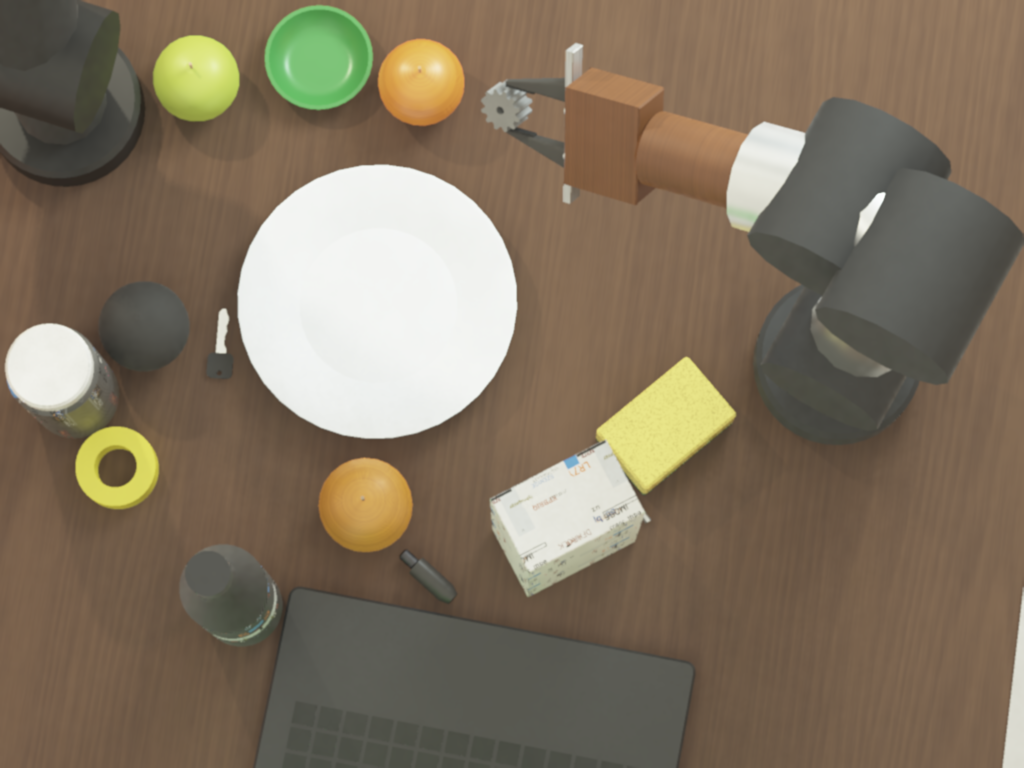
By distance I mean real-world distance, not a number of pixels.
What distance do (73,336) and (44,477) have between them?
0.518 ft

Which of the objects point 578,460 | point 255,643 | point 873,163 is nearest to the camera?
point 873,163

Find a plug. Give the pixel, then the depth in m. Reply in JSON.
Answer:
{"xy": [429, 577], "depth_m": 2.043}

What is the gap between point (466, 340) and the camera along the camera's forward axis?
2.081 metres

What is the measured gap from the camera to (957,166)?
2.112 metres

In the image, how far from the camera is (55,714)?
2042mm

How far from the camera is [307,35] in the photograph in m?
2.127

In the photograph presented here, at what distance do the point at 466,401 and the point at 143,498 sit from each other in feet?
0.824

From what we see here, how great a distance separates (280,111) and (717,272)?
0.356 meters

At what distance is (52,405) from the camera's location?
76.85 inches

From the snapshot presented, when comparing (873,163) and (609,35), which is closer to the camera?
(873,163)

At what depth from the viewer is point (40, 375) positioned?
6.415 ft

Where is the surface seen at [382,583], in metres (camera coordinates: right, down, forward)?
(-0.096, 0.148, 2.058)

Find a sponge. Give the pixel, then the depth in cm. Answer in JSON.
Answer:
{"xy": [666, 425], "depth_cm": 204.3}

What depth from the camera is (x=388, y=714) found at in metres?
2.030

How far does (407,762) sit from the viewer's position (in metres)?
2.023

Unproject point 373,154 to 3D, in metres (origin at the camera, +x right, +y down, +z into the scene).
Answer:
(-0.106, -0.175, 2.115)

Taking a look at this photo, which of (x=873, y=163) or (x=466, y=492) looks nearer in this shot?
(x=873, y=163)

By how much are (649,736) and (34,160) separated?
627mm
